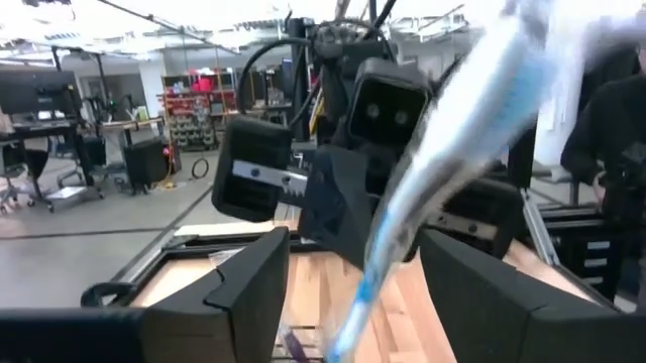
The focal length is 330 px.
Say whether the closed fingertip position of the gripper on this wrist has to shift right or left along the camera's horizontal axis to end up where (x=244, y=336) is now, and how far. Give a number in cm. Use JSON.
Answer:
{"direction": "left", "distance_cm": 2.7}

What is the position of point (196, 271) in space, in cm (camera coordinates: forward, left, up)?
(62.1, 24.7, -16.6)

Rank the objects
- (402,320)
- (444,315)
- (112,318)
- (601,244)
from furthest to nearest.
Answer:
(601,244)
(402,320)
(444,315)
(112,318)

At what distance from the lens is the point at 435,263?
0.308 ft

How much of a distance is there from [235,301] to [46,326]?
0.030 meters

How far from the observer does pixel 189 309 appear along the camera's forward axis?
0.058 metres

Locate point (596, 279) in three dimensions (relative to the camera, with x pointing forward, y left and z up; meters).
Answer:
(0.698, -0.584, -0.206)

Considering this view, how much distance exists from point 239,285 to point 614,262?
0.898m

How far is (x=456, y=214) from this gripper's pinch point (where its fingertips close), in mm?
132

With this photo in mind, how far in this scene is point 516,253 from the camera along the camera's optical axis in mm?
630

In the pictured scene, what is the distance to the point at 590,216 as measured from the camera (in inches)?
27.58

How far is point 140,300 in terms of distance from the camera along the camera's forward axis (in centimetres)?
54.3

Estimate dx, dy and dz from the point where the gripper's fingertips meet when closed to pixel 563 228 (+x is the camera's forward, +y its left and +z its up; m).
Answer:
(0.553, -0.477, -0.070)

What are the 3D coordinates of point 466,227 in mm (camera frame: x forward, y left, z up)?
(219, -95, -29)

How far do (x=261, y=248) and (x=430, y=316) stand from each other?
1.536 ft

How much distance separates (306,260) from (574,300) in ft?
2.184

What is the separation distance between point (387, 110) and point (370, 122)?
1.2cm

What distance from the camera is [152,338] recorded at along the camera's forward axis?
1.47 inches

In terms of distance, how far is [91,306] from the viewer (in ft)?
1.688

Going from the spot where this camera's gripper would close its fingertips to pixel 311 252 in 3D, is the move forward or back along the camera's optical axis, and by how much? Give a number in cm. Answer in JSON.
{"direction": "forward", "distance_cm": 62.2}

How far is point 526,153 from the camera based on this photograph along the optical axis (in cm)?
61.6

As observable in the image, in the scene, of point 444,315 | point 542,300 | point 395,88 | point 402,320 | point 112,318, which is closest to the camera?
point 112,318

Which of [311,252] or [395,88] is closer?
[395,88]

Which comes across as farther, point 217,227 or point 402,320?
point 217,227

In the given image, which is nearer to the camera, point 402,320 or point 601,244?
point 402,320

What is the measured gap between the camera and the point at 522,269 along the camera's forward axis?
57.8cm
